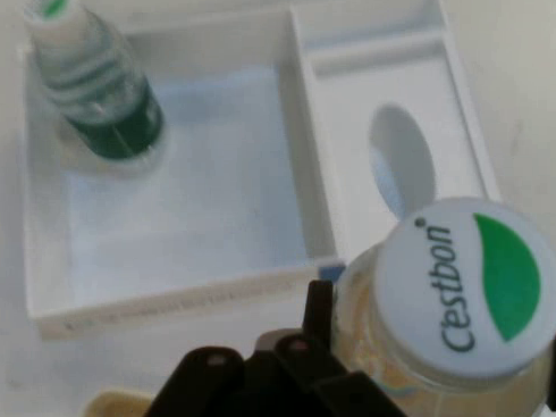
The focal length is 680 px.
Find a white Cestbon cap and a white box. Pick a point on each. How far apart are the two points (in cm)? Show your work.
White Cestbon cap: at (469, 284), depth ≈ 13.9 cm
White box: at (269, 126), depth ≈ 53.9 cm
Offset in the image plane ≈ 9.1 cm
Depth offset = 53.9 − 13.9 = 40.0 cm
Total distance = √(offset in the image plane² + depth offset²) = √(9.1² + 40.0²) = 41.0 cm
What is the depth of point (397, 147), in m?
0.47
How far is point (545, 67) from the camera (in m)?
0.55
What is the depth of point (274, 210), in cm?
51.4
